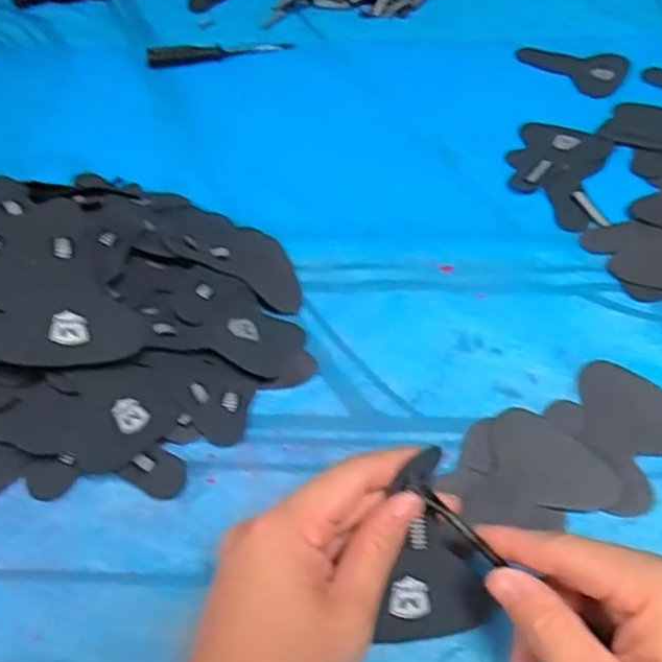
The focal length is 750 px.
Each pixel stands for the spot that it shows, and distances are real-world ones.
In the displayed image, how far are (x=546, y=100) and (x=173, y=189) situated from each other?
32.0cm

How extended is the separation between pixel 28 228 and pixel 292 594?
0.865 ft

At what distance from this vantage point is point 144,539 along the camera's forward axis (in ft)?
1.30

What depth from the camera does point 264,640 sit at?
28.5 centimetres

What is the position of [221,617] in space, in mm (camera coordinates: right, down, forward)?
(-44, 115, 299)

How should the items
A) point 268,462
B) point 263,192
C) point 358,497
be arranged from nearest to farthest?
point 358,497 → point 268,462 → point 263,192

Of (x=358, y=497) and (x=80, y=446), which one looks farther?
(x=80, y=446)

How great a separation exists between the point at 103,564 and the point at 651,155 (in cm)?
48.3

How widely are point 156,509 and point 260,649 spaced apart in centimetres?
14.0

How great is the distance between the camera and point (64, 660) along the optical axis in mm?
353

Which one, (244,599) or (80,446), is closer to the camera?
(244,599)

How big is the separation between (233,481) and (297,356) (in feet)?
0.30

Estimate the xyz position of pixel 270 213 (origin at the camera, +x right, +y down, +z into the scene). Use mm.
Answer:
(-45, -87, 556)

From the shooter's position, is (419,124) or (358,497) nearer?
(358,497)

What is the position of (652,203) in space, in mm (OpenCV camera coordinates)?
(230, -92, 539)

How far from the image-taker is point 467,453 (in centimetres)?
41.3

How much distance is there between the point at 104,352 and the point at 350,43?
17.27 inches

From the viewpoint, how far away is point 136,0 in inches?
32.02

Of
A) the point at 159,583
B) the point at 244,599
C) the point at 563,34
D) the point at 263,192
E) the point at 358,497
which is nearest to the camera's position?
the point at 244,599

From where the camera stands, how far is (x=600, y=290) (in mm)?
487

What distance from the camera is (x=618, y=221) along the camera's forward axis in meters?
0.53

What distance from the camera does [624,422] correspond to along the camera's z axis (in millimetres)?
425

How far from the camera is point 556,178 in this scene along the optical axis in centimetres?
56.0
